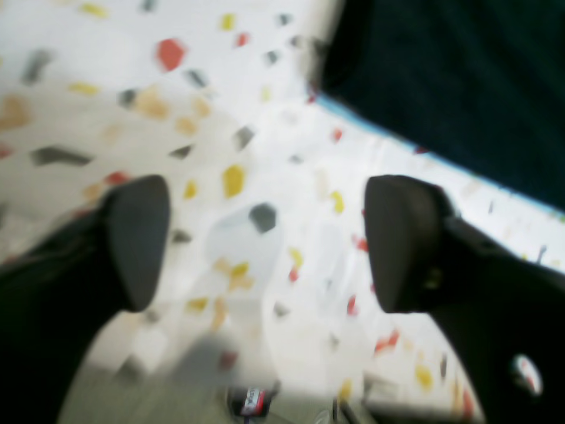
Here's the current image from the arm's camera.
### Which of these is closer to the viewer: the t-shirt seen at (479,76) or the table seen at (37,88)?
the table

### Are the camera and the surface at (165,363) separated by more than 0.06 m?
yes

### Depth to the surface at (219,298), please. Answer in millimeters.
147 mm

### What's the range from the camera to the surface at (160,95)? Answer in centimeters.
13.5 cm

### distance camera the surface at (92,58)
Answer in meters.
0.125 m

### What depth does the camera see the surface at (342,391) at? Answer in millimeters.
172 mm

